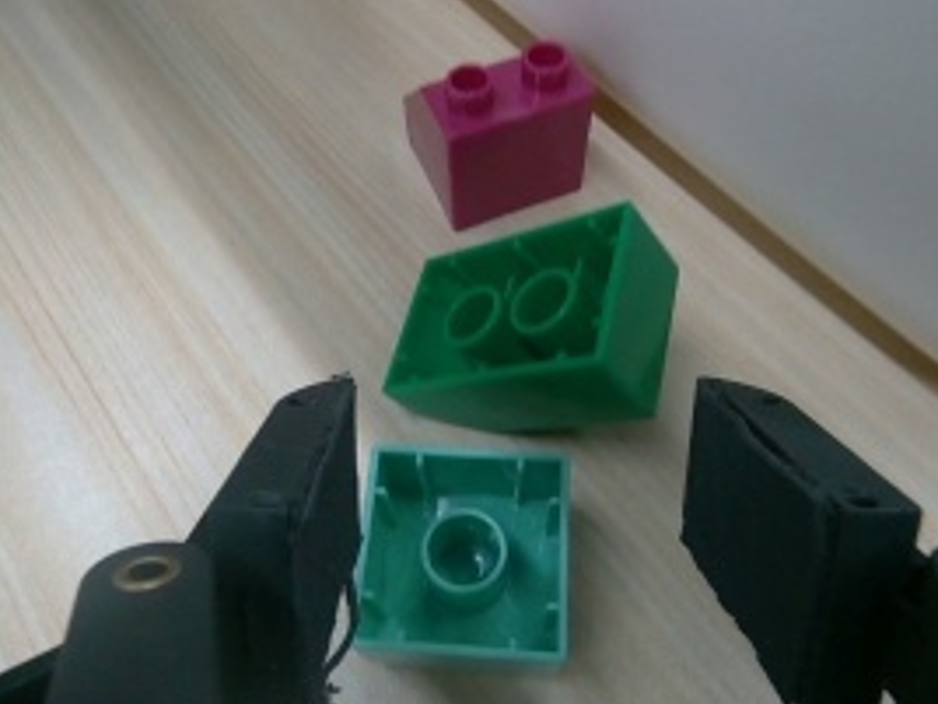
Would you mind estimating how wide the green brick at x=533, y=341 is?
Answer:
Approximately 5.0 centimetres.
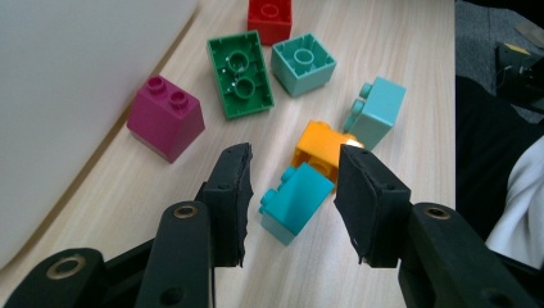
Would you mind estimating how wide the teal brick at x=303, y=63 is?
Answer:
Approximately 3.8 centimetres.
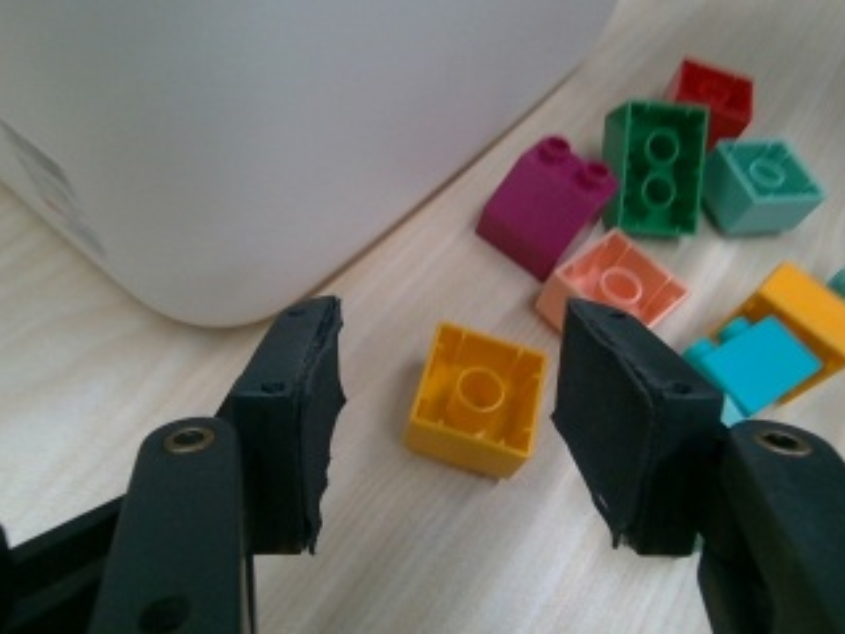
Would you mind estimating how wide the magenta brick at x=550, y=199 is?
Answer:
Approximately 4.0 centimetres.
